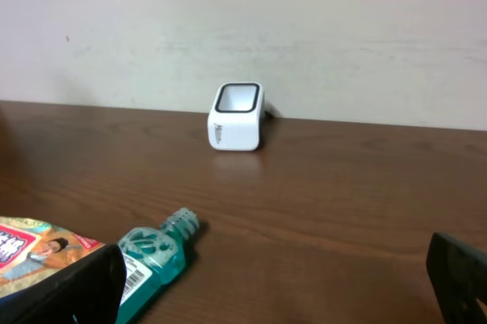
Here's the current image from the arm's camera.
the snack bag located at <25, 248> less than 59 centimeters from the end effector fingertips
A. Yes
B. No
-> A.
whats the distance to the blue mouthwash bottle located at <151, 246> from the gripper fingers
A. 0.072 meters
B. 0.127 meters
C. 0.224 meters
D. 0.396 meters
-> C.
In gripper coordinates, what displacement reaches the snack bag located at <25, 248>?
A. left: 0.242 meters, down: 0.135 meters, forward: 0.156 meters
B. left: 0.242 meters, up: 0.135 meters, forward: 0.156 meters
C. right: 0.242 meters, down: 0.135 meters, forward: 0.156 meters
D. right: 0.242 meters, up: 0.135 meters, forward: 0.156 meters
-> A.
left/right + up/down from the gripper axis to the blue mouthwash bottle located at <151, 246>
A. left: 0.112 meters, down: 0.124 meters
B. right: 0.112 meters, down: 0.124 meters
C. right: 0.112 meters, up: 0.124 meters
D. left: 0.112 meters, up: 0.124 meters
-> A.
